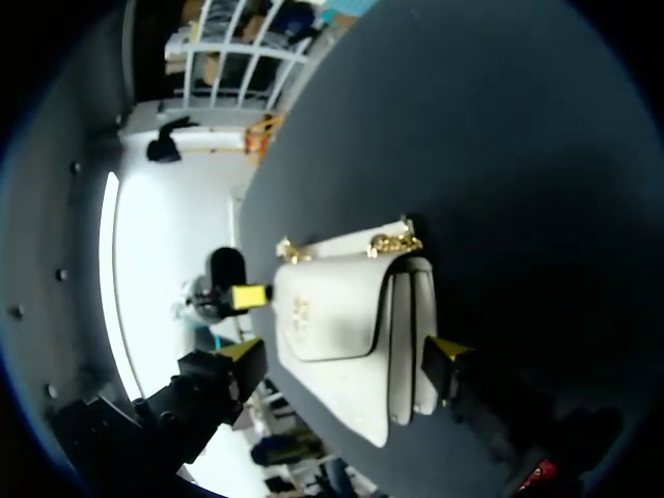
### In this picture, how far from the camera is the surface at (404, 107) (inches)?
It's about 5.7 in away.

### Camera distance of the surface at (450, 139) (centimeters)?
It's roughly 11.8 cm from the lens.

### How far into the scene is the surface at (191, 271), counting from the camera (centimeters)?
218.7 cm, roughly.

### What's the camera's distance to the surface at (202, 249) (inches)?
Roughly 89.9 in.

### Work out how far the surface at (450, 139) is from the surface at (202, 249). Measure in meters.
Somewhere around 2.777 m.

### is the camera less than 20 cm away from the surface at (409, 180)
Yes

